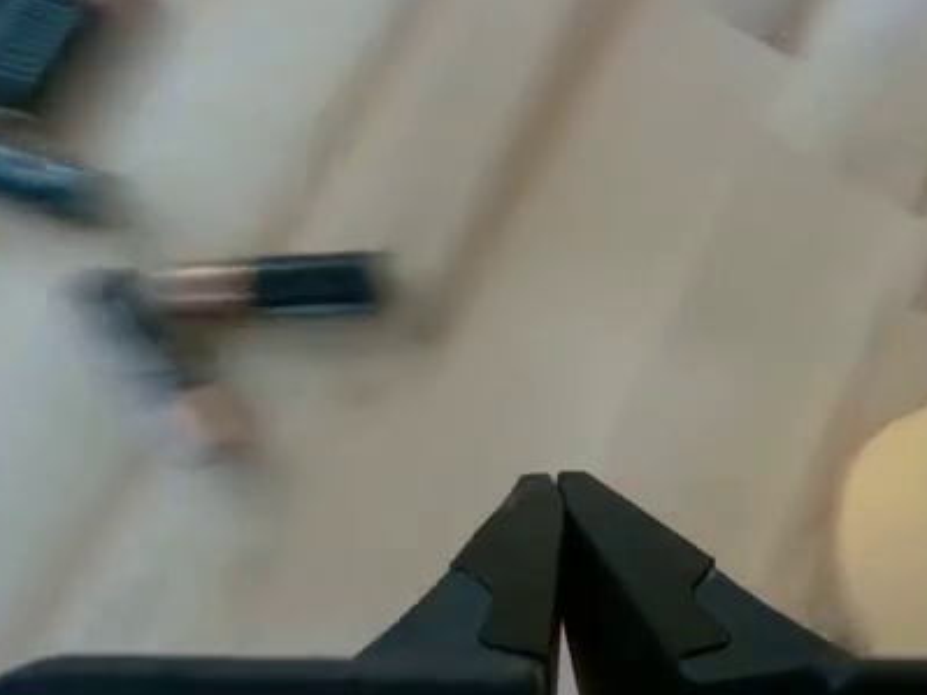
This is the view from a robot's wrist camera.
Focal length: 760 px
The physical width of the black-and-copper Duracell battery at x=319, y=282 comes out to 1.4 centimeters.
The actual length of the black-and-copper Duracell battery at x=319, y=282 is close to 5.6 centimeters.
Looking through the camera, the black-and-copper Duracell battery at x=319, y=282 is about 17.3 centimeters away.
